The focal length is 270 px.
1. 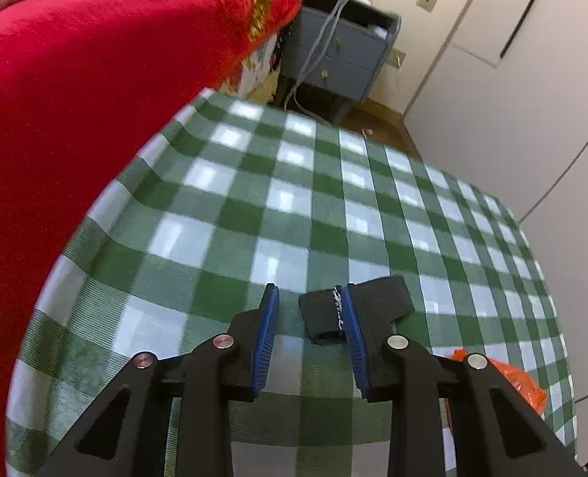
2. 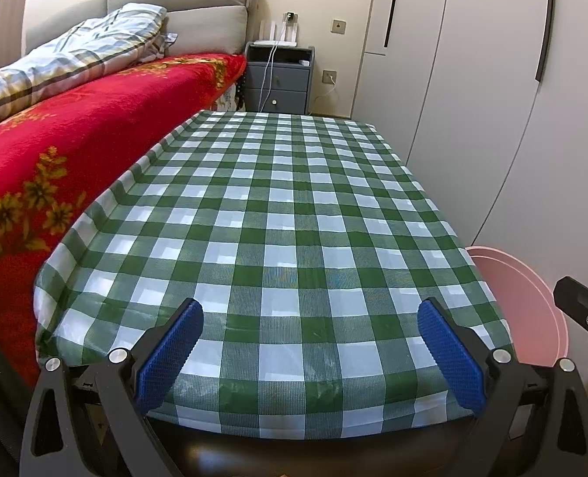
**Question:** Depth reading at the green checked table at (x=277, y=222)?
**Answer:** 31 cm.

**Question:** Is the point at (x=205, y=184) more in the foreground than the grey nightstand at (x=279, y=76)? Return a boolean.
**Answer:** True

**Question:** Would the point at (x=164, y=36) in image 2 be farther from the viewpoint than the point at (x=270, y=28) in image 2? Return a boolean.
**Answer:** False

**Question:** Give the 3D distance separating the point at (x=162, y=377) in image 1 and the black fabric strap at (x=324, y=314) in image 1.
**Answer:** 8 cm.

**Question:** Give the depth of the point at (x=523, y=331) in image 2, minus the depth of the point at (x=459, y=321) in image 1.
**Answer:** 15 cm.

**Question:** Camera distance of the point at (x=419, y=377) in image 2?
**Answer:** 17 cm.

